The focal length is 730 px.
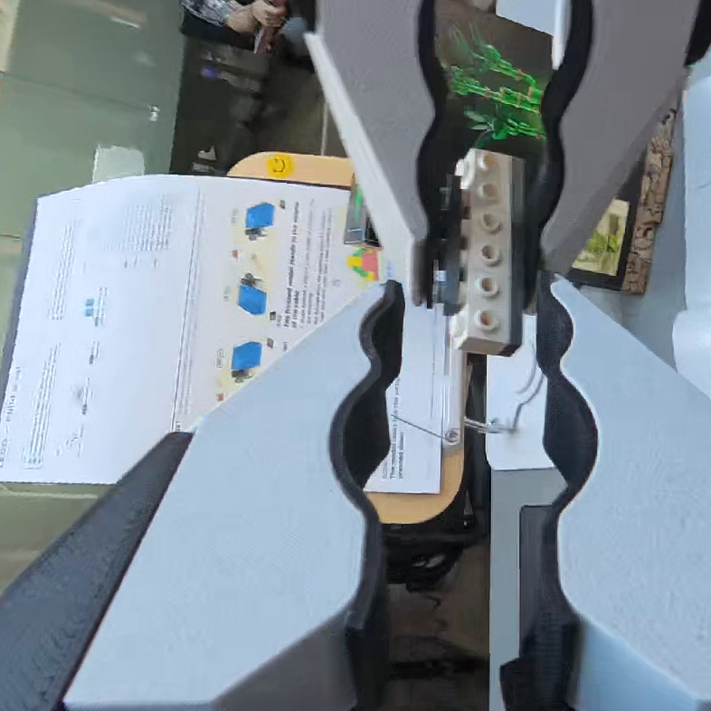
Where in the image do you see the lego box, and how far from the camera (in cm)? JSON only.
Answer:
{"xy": [499, 84], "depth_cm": 55.6}

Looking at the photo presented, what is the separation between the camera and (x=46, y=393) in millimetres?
707

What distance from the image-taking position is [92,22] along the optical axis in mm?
4661

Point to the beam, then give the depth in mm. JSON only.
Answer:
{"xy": [490, 253], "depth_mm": 157}

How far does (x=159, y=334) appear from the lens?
677 mm

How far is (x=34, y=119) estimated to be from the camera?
4.45m

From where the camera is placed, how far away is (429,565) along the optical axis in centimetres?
165.5

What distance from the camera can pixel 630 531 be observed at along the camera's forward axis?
0.248 ft

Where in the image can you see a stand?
(450,509)

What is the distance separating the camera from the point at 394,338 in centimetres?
12.6

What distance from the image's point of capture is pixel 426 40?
5.35 inches
